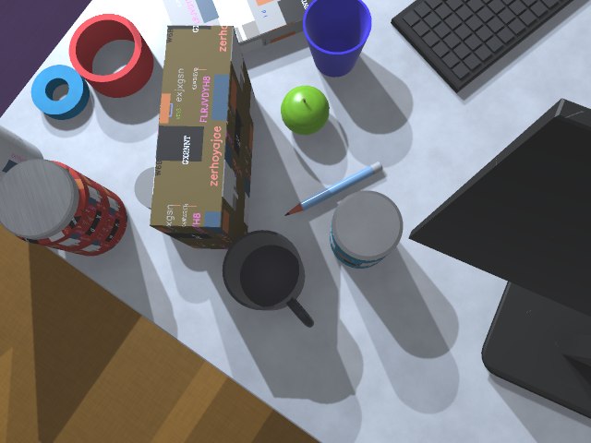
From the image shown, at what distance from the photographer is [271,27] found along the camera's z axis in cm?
66.2

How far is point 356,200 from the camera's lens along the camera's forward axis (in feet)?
1.753

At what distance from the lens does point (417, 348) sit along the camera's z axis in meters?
0.612

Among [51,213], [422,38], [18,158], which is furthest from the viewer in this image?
[422,38]

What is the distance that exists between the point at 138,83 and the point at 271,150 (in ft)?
0.647

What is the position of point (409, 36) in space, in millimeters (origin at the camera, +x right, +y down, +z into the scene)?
(148, -241, 668)

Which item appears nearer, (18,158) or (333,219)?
(333,219)

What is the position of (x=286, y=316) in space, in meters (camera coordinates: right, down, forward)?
(-0.011, 0.115, 0.626)

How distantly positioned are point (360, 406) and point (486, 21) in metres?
0.510

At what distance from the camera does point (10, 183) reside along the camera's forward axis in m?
0.519

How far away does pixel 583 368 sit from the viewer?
1.935ft

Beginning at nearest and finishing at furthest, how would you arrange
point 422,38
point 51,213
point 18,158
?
point 51,213 < point 18,158 < point 422,38

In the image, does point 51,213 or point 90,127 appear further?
point 90,127

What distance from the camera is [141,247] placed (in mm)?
649

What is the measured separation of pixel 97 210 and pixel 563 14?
0.638m

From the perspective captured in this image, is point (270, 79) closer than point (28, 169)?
No

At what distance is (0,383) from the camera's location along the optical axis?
1.223 m

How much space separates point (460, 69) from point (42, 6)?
840 mm

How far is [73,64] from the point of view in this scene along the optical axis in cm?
64.5

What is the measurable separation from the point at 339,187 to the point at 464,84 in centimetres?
20.8

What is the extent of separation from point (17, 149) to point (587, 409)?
28.71 inches

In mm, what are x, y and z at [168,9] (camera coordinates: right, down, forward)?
(-167, -278, 673)

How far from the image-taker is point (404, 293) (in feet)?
2.046
